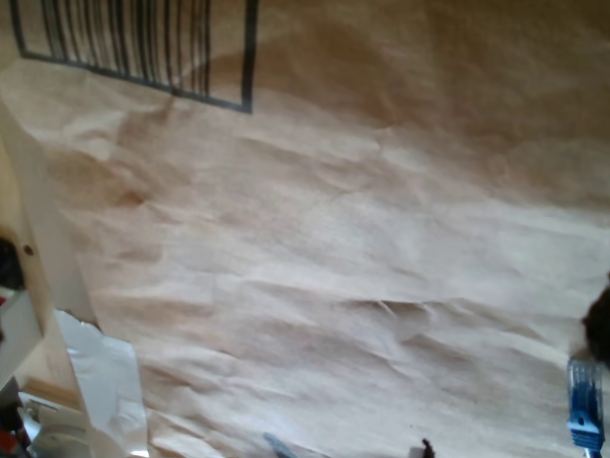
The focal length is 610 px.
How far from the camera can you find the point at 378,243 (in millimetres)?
212

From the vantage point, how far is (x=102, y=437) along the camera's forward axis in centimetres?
42.1

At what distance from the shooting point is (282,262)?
0.798 feet

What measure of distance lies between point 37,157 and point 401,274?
0.482 ft

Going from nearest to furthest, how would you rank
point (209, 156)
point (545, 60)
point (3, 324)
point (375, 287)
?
point (545, 60), point (209, 156), point (375, 287), point (3, 324)

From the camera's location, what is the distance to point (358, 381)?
0.954ft

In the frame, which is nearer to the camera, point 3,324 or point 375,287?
point 375,287

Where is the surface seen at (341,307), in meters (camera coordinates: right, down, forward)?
(0.016, 0.033, 0.261)

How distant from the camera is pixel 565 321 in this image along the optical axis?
22.6cm

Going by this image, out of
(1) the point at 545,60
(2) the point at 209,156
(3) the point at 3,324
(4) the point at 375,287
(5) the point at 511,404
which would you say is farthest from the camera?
(3) the point at 3,324

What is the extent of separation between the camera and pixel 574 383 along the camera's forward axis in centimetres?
24.4

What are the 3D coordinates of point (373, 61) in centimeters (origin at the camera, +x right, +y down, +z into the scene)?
(1.8, -4.3, 16.0)

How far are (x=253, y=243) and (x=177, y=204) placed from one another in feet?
0.10

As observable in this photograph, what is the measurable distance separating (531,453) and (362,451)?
8.7cm

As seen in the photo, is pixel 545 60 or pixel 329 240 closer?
pixel 545 60

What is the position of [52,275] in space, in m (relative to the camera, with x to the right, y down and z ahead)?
(-0.130, 0.024, 0.322)

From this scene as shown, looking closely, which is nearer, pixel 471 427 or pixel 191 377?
pixel 471 427

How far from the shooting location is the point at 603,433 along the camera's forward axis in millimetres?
249

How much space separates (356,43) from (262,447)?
0.27 metres

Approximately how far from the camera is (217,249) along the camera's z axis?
0.819 feet

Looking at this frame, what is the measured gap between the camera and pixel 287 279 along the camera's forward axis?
25.4cm

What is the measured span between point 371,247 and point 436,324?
0.06 m
